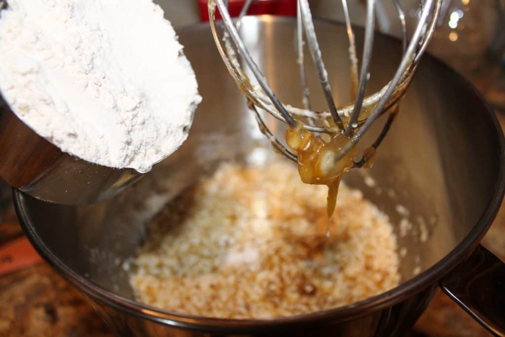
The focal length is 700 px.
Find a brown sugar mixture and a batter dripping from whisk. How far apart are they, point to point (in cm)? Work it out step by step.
Brown sugar mixture: pixel (264, 248), depth ≈ 41.4 cm
Batter dripping from whisk: pixel (321, 161), depth ≈ 29.3 cm
Difference in the image plane ≈ 5.5 cm
Depth difference = 41.4 - 29.3 = 12.1 cm
Straight-line distance = √(difference in the image plane² + depth difference²) = √(5.5² + 12.1²) = 13.3 cm
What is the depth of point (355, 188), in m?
0.45
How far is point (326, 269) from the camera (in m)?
0.40
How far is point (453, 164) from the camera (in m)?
0.36
